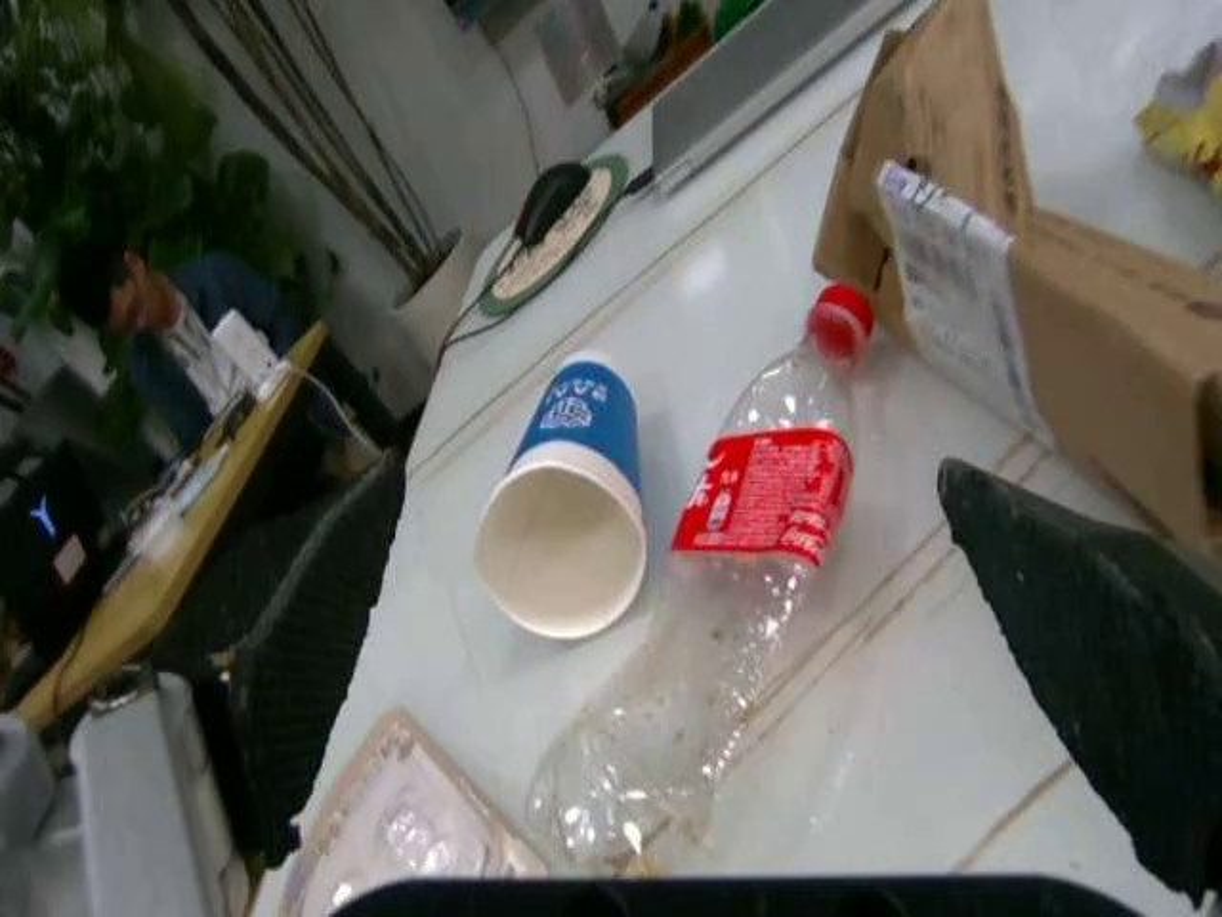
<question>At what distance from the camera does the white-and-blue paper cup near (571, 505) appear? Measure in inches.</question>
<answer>12.9 inches</answer>
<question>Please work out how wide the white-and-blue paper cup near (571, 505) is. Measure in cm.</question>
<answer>7.4 centimeters</answer>
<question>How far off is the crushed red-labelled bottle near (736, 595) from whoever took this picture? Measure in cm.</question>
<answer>24.8 centimeters</answer>
